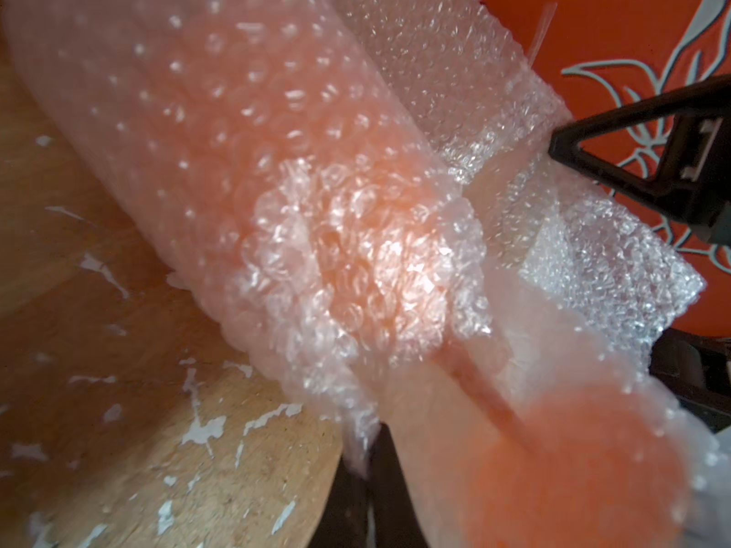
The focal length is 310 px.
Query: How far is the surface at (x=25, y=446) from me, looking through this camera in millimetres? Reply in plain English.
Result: Looks like 103 millimeters.
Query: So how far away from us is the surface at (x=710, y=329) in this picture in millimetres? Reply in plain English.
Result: Looks like 518 millimeters.
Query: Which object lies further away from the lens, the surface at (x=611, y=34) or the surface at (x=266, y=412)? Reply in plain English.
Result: It's the surface at (x=611, y=34).
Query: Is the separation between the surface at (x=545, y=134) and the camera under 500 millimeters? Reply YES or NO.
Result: YES
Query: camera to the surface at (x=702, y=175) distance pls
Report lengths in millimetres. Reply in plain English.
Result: The camera is 162 millimeters from the surface at (x=702, y=175).
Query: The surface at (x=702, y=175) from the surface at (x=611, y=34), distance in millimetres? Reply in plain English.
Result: Just about 374 millimeters.
